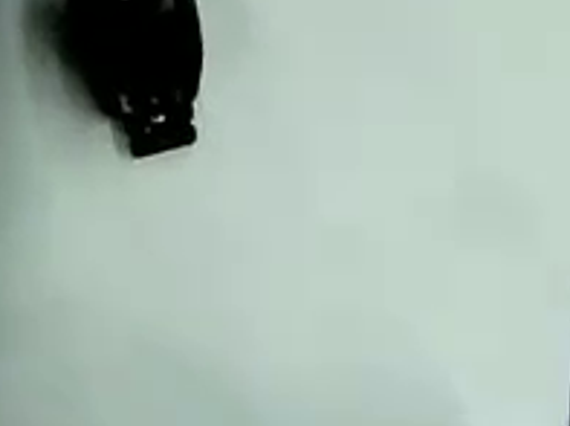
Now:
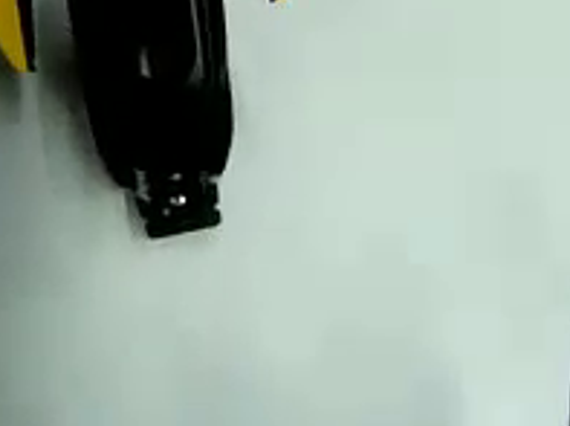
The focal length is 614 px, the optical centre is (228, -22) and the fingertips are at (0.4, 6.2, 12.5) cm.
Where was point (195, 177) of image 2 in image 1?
[172, 98]
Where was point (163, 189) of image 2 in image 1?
[144, 110]
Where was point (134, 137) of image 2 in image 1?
[115, 58]
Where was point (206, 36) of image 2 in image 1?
out of view
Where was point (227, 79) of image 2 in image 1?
[195, 8]
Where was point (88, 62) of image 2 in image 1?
[74, 6]
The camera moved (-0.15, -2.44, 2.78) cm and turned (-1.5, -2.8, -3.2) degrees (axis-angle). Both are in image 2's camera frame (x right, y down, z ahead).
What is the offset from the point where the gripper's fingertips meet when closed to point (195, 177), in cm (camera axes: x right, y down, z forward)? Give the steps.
In image 1: (172, 98)
Lens distortion: small
Without the rotation = (172, 98) rotated by (1.5, 2.8, 3.2) degrees = (196, 79)
Disparity in y = 79 − 177 = -98 px
Pixels from centre = 79 − (-22) = 101 px
Depth = (focal length × move down − pixels from centre × move ahead) / disparity = (614 × (-2.44) − 101 × 2.78) / (-98) = (-1498.16 − 280.78) / (-98) = -1778.94 / (-98) = 18.2 cm
Right of the camera ≈ -1.0 cm
Down from the camera ≈ 6.1 cm
From the fingertips = (right, down, depth) − fingertips = (-1.0, 6.1, 18.2) − (0.4, 6.2, 12.5) = (-1.4, -0.1, 5.7) cm
Would closing now pinch that exact spot? no
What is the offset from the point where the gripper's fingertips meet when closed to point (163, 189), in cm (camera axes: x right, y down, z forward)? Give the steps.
In image 1: (144, 110)
Lens distortion: small
Without the rotation = (144, 110) rotated by (1.5, 2.8, 3.2) degrees = (168, 89)
Disparity in y = 89 − 189 = -100 px
Pixels from centre = 89 − (-22) = 111 px
Depth = (focal length × move down − pixels from centre × move ahead) / disparity = (614 × (-2.44) − 111 × 2.78) / (-100) = (-1498.16 − 308.58) / (-100) = -1806.74 / (-100) = 18.1 cm
Right of the camera ≈ -2.0 cm
Down from the camera ≈ 6.5 cm
From the fingertips = (right, down, depth) − fingertips = (-2.0, 6.5, 18.1) − (0.4, 6.2, 12.5) = (-2.4, 0.3, 5.6) cm
Would closing now pinch that exact spot? no
